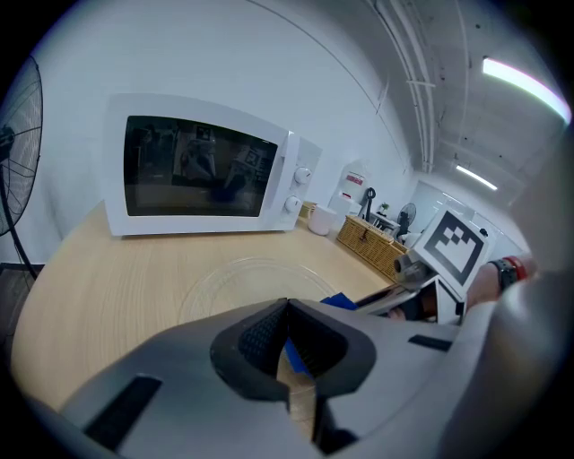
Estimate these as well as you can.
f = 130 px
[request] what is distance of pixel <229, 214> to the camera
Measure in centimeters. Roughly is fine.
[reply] The depth is 28 centimeters.
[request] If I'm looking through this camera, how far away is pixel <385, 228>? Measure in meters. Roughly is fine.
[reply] Roughly 2.11 meters.
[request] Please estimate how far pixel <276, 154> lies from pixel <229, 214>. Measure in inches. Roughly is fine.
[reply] The distance is about 6 inches.
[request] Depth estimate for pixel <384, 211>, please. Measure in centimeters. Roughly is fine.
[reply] That's 291 centimeters.
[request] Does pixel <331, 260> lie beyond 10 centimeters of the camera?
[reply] Yes.
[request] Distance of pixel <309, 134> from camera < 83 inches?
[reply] Yes.
